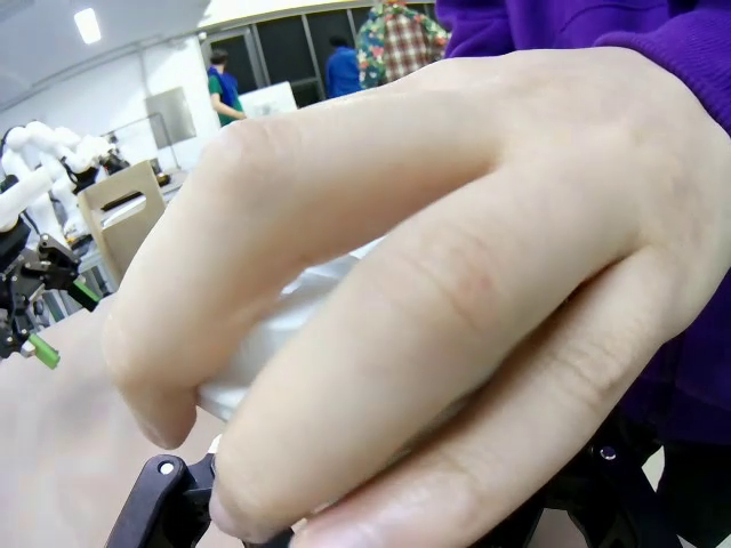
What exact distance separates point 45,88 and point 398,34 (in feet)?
17.822

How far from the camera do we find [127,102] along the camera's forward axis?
4943 mm

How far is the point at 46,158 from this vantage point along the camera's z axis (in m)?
1.815

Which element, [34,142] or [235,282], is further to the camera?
[34,142]

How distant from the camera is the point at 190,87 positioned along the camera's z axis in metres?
5.339

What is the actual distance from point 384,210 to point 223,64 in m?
4.584

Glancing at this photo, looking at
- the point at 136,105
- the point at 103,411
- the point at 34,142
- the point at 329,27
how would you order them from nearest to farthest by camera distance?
the point at 103,411 → the point at 34,142 → the point at 136,105 → the point at 329,27

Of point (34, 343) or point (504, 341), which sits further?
point (34, 343)

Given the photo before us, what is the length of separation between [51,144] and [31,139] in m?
0.180

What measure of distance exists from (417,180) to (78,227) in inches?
115.78

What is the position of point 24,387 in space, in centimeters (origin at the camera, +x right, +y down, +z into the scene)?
(-52.0, 15.9, 46.8)

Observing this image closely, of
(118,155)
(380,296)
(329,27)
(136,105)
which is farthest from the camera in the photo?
(329,27)

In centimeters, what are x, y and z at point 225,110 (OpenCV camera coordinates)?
(-137.5, -170.5, 371.1)

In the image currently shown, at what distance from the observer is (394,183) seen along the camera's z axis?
0.202ft

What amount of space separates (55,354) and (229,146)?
0.390 m

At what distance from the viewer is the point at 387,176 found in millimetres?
61

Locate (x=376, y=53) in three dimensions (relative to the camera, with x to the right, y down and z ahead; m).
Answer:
(0.063, -1.292, 2.096)

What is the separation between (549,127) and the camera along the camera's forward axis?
0.210 ft

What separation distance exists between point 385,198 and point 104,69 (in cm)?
664.8

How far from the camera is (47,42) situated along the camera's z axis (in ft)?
11.130

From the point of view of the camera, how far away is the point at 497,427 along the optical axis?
55 mm

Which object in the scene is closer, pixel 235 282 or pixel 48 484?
pixel 235 282

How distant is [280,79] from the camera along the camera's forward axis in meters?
5.799
